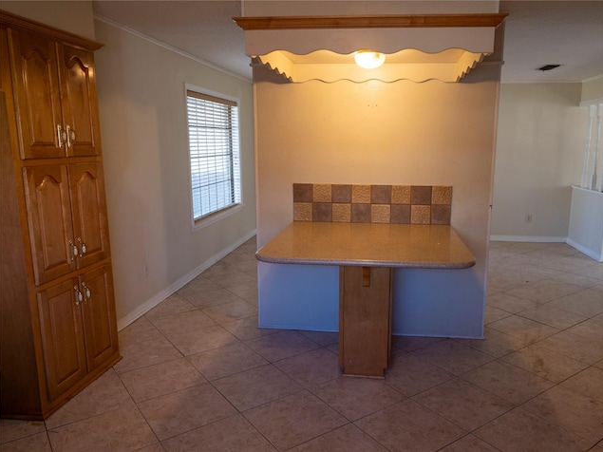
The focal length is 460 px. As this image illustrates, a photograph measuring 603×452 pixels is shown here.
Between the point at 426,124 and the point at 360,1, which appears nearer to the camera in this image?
the point at 360,1

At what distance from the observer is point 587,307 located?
4.03 meters

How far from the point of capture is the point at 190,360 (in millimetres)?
3066

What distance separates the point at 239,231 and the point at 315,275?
122 inches

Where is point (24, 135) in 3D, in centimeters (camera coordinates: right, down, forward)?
(-131, -43, 217)

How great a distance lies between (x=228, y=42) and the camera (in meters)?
3.98

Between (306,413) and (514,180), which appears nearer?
(306,413)

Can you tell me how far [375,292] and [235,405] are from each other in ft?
3.31

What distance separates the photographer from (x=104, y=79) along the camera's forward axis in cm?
326

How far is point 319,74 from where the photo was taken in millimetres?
3176

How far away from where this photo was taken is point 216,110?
558 centimetres

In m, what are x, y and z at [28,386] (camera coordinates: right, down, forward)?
(-1.41, 0.82, 2.36)

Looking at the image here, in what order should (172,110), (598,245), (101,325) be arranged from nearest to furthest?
(101,325) < (172,110) < (598,245)

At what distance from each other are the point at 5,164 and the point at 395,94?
2.35 metres

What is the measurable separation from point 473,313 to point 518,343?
1.20 ft

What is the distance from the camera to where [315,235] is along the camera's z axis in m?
2.83

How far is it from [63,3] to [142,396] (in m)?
2.24

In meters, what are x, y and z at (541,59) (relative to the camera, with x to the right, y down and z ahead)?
(2.39, -1.66, 4.56)

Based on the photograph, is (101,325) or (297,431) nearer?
(297,431)

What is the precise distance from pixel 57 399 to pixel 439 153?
2782mm

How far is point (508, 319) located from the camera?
3.75 metres

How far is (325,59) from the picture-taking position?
2.98 m

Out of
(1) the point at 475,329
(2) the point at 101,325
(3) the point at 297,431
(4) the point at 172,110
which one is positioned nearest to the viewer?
(3) the point at 297,431
